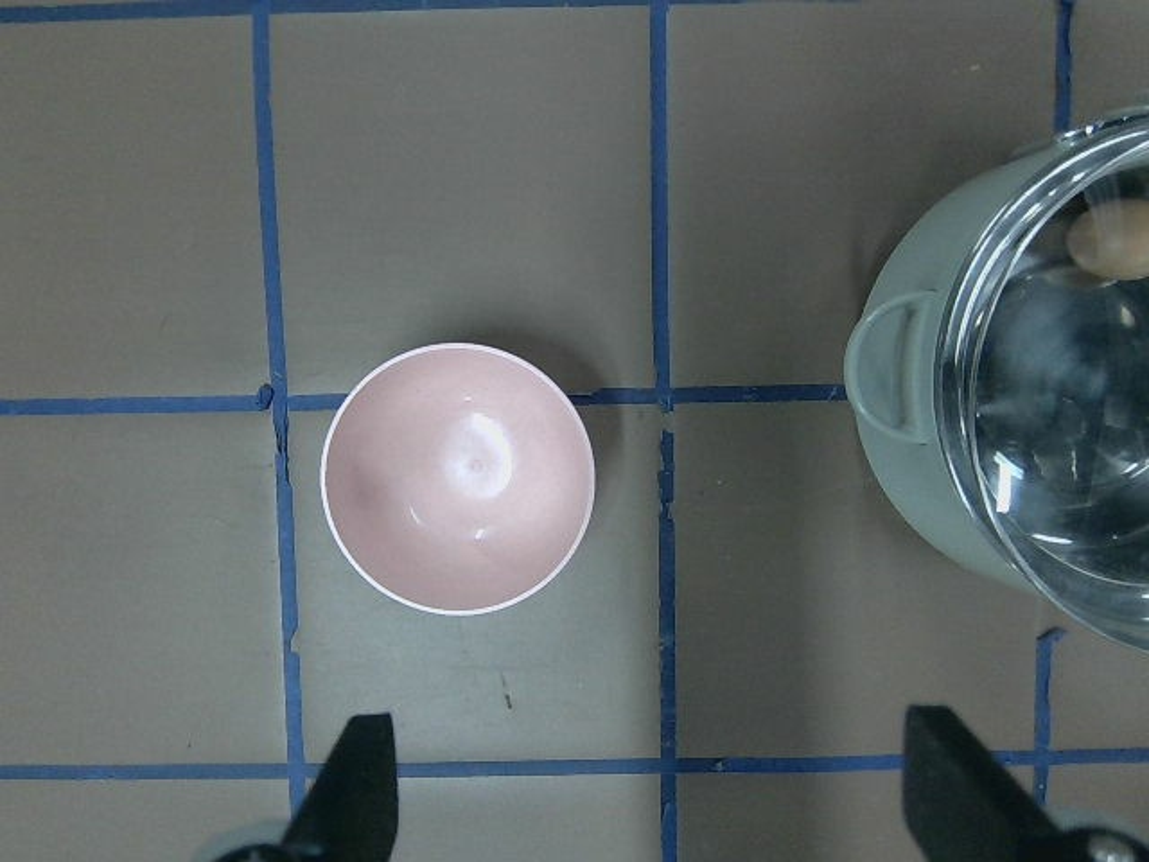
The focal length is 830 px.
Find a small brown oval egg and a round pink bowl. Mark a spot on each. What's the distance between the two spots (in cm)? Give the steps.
Small brown oval egg: pixel (1106, 241), depth ≈ 43.7 cm
Round pink bowl: pixel (456, 474), depth ≈ 51.5 cm
Difference in the image plane ≈ 37.7 cm
Depth difference = 51.5 - 43.7 = 7.8 cm
Distance = sqrt(difference in the image plane^2 + depth difference^2) = sqrt(37.7^2 + 7.8^2) = 38.5 cm
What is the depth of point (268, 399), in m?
0.52
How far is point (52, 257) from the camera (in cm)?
51.4
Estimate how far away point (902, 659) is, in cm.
52.8
